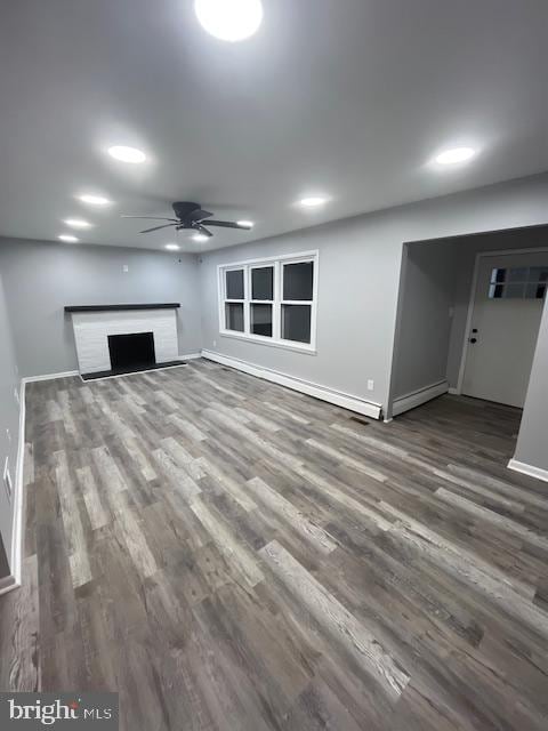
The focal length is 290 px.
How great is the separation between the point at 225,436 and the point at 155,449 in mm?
700

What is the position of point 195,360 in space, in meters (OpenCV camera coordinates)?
(-1.80, -0.12, 6.68)

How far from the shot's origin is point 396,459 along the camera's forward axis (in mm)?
2727

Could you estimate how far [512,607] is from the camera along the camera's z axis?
57.4 inches

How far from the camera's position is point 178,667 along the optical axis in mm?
1207

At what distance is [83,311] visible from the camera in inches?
210

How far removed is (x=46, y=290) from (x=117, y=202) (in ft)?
10.4

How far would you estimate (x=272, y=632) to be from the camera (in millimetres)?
1339

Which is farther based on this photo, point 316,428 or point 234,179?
point 316,428

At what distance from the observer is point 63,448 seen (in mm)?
2906

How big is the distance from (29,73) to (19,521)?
8.06 ft

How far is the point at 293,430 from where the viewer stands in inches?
131

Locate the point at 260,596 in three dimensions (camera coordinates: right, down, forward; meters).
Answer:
(-0.07, 1.19, 1.50)

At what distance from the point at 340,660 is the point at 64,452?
9.33ft

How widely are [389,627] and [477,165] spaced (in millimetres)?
2859

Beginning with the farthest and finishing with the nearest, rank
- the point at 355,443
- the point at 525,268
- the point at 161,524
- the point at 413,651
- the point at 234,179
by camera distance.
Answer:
the point at 525,268
the point at 355,443
the point at 234,179
the point at 161,524
the point at 413,651

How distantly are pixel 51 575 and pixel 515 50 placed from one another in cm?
320

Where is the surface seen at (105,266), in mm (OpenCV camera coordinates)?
(-3214, -1885, 5531)

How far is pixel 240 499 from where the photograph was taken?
219 cm

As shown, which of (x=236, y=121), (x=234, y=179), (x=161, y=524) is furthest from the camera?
(x=234, y=179)

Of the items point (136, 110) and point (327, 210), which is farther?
point (327, 210)

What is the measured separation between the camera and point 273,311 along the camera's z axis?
491cm

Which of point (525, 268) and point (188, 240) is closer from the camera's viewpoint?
point (525, 268)
